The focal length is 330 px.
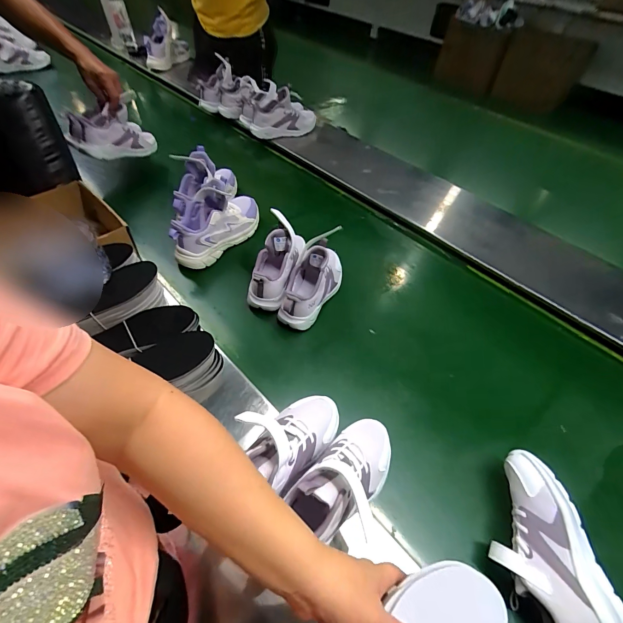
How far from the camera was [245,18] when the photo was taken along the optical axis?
38.27 inches

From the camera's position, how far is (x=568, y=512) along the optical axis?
0.394 meters

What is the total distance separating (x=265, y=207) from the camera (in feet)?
3.685

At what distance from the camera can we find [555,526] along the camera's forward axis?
39.1 centimetres

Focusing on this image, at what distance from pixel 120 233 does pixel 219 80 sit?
708 millimetres

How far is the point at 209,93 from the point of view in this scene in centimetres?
106.1

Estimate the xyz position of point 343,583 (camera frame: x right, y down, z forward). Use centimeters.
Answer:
(2.4, 20.8, 25.2)

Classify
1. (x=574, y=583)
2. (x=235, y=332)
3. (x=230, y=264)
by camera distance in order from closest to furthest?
(x=574, y=583) → (x=235, y=332) → (x=230, y=264)

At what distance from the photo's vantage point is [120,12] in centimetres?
141.9

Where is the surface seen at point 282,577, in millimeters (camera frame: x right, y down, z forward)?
(-22, 200, 248)

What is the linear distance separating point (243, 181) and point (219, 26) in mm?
559

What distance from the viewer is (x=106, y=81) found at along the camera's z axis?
1380 millimetres

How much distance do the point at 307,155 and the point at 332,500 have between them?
88.0 centimetres

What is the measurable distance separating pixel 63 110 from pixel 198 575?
1883 millimetres

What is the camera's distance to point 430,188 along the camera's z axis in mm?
868

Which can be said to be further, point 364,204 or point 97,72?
point 97,72

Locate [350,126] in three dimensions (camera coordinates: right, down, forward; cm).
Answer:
(27.5, -130.1, 232.6)

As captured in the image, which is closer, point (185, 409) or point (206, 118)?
point (185, 409)

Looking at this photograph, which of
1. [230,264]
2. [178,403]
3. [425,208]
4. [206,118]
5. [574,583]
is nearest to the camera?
[178,403]

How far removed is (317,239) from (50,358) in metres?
0.480

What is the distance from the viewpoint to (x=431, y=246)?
31.21 inches

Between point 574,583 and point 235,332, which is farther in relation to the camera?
point 235,332

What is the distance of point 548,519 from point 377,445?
0.698 ft
